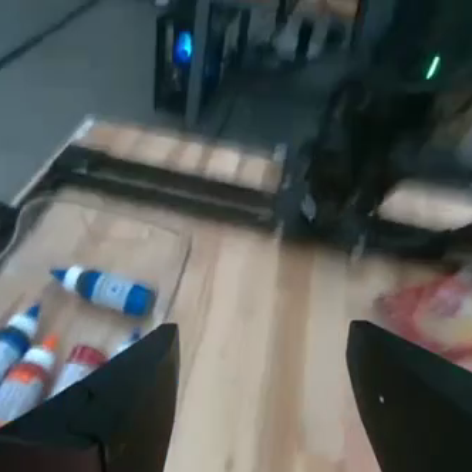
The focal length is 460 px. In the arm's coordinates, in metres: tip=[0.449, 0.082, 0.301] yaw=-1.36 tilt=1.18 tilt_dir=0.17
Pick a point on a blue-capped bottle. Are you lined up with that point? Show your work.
Blue-capped bottle: pixel (108, 290)
Where the gripper would land if lowered straight down: below the picture
Error right in the picture ≈ -0.109 m
Error up in the picture ≈ 0.269 m
Picture right, in the arm's axes = (cos(yaw), sin(yaw)) = (cos(-1.36), sin(-1.36)) = (0.209, -0.978)
Picture up, in the arm's axes = (-sin(yaw), cos(yaw)) = (0.978, 0.209)
Move = error right · picture right + error up · picture up = -0.109 · (0.209, -0.978) + 0.269 · (0.978, 0.209) = (0.240, 0.163) m
Target = tip + move = (0.449, 0.082) + (0.240, 0.163) = (0.689, 0.245) m
Distance to move = √(0.240² + 0.163²) = 0.290 m
Lined up (within 0.02 m)? 0.290 ≥ 0.02, so no
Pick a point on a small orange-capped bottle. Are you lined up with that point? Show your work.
Small orange-capped bottle: pixel (23, 385)
Where the gripper would land if lowered straight down: below the picture
Error right in the picture ≈ -0.158 m
Error up in the picture ≈ 0.148 m
Picture right, in the arm's axes = (cos(yaw), sin(yaw)) = (cos(-1.36), sin(-1.36)) = (0.209, -0.978)
Picture up, in the arm's axes = (-sin(yaw), cos(yaw)) = (0.978, 0.209)
Move = error right · picture right + error up · picture up = -0.158 · (0.209, -0.978) + 0.148 · (0.978, 0.209) = (0.112, 0.185) m
Target = tip + move = (0.449, 0.082) + (0.112, 0.185) = (0.561, 0.267) m
Distance to move = √(0.112² + 0.185²) = 0.216 m
Lined up (within 0.02 m)? 0.216 ≥ 0.02, so no
